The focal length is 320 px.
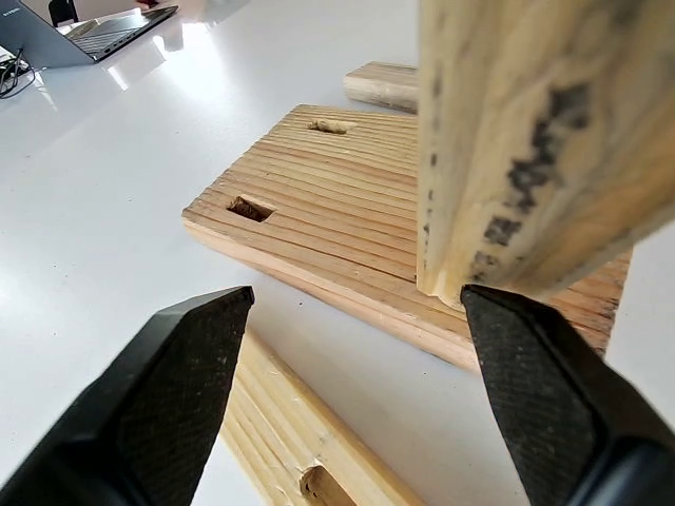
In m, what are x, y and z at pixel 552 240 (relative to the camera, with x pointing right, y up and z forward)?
(0.050, 0.008, 0.077)

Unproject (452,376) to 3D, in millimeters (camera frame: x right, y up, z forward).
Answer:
(43, -42, 129)

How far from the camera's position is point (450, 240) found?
0.09m

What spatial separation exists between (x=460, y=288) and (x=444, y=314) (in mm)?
16

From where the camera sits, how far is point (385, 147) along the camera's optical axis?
0.635ft

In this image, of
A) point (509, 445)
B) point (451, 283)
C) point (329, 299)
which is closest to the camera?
point (509, 445)

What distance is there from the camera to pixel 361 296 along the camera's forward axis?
0.440 ft

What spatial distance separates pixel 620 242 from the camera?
2.83 inches

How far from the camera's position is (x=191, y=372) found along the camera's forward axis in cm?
6.7

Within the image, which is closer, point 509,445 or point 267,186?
point 509,445

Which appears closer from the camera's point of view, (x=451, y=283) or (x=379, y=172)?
(x=451, y=283)

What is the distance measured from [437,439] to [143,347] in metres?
0.10

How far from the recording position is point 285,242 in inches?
6.29

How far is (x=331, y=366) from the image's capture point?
5.69 inches

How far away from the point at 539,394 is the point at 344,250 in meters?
0.10

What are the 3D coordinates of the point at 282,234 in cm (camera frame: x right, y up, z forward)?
(-3.3, 2.0, 16.4)

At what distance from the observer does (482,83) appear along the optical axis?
0.200 feet

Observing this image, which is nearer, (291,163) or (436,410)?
(436,410)

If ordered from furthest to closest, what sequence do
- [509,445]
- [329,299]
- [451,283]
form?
1. [329,299]
2. [451,283]
3. [509,445]

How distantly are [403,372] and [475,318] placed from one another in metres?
0.06

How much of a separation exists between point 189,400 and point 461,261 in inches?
3.16

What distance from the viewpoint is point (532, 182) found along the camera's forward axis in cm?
6.8

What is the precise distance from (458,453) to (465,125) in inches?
4.27
